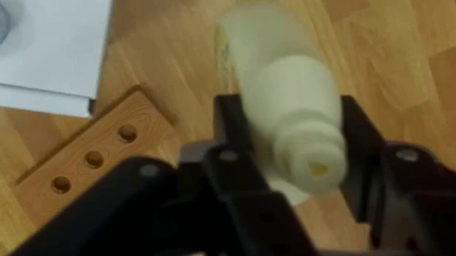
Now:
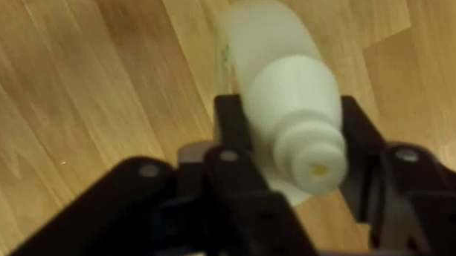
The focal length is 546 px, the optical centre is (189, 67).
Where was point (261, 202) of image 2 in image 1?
on the gripper
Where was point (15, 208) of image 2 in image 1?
hidden
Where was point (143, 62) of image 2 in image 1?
hidden
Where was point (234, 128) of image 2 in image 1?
on the gripper
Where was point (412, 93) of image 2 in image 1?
out of view
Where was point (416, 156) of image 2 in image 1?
on the gripper
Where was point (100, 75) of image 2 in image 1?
hidden
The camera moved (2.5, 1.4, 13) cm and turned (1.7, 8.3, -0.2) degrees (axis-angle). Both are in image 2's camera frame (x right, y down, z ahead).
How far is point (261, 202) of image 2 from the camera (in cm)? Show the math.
Same point in image 1: it moves with the camera, so can't triangulate
Estimated depth ≈ 10.1 cm
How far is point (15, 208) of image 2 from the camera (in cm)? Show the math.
Same point in image 1: hidden, so can't triangulate
Estimated depth ≈ 24.4 cm
